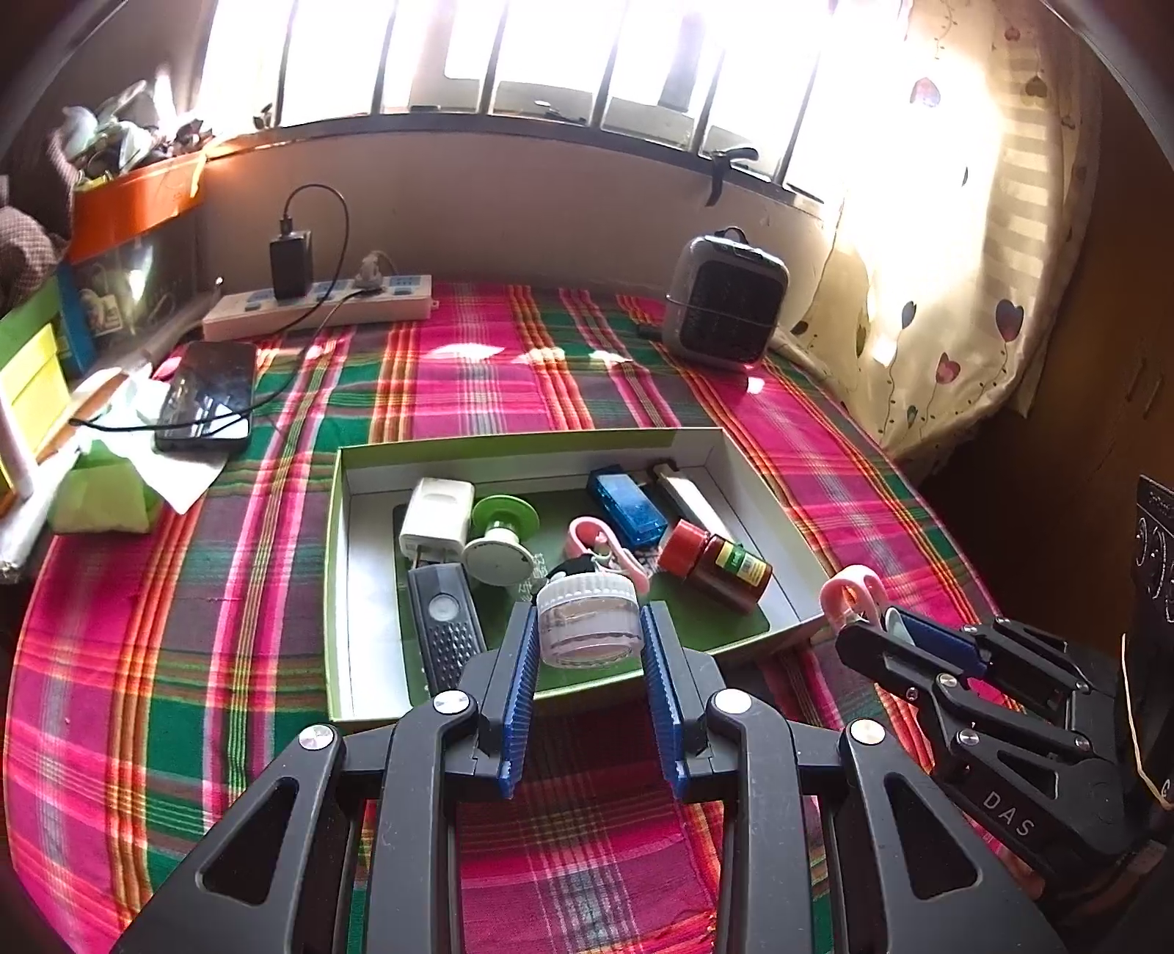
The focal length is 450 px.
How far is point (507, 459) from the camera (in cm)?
25.6
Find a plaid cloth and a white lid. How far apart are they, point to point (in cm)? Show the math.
Plaid cloth: pixel (569, 872), depth ~ 13.0 cm
White lid: pixel (585, 584), depth ~ 11.4 cm
Gap in the image plane ~ 12.2 cm
Depth gap = 13.0 - 11.4 = 1.6 cm
Straight-line distance = sqrt(gap in the image plane**2 + depth gap**2) = sqrt(12.2**2 + 1.6**2) = 12.3 cm
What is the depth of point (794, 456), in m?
0.37
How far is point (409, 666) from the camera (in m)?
0.18
